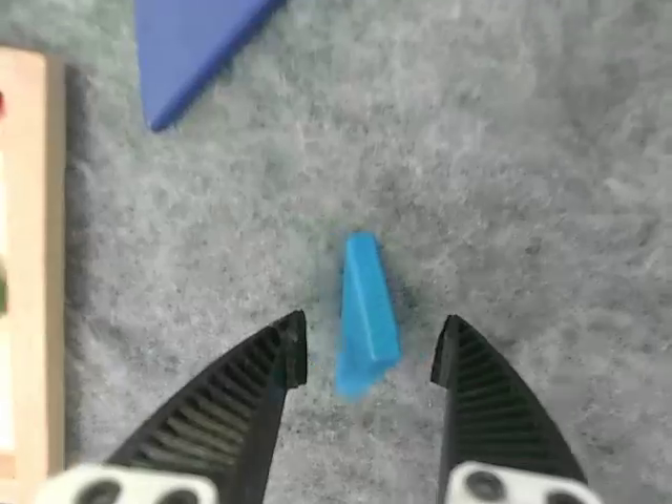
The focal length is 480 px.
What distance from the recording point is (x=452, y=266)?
0.13 meters

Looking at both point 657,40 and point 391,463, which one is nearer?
point 657,40

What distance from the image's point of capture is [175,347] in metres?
0.14

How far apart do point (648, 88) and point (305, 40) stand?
8.8 centimetres

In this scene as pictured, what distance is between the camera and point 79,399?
0.14 metres

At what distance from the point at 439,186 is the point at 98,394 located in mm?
115

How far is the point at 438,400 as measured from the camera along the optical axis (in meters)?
0.14

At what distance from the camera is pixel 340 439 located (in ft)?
0.48

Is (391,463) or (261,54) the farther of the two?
(391,463)

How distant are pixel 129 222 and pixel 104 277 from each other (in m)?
0.02

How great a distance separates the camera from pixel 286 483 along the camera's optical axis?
150 mm

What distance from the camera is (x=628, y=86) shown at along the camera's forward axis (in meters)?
0.12

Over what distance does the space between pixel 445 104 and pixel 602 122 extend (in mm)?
41

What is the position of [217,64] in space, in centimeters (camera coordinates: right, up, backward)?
(-2.7, 4.4, -11.6)

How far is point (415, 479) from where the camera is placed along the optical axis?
5.85 inches

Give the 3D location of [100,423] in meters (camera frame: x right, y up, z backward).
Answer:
(-0.069, -0.053, -0.143)

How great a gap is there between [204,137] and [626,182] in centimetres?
11.1

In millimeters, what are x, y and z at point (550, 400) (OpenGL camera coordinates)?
(65, -46, -142)

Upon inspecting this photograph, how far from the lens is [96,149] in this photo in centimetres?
12.3

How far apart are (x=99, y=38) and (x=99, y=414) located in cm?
10.5
